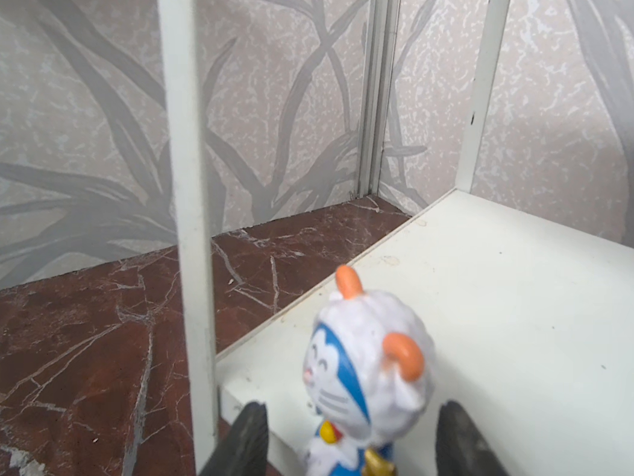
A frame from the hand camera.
- Which way, and how far, should the hand shift sideways to be centered on the white horned figurine? [meters]
- 0.005 m to the right
- Self-check: in my camera frame, up or down to aim at the white horned figurine?
[a] down
[b] up
- [b]
